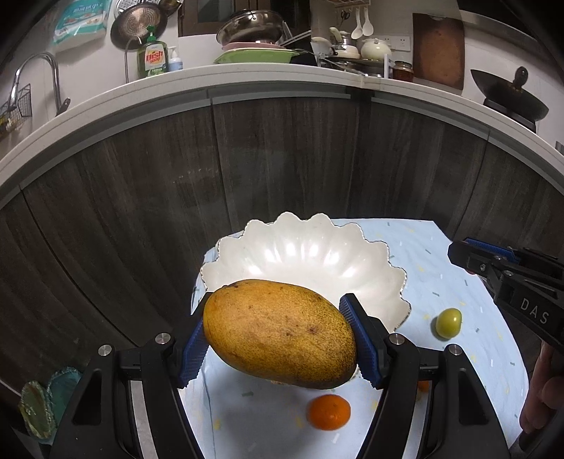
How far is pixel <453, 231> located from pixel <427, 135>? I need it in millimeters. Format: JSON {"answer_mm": 261}
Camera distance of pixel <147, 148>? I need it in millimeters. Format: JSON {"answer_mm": 295}
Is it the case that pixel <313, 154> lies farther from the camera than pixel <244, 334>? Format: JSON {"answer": true}
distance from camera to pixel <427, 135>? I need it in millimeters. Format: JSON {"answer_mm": 400}
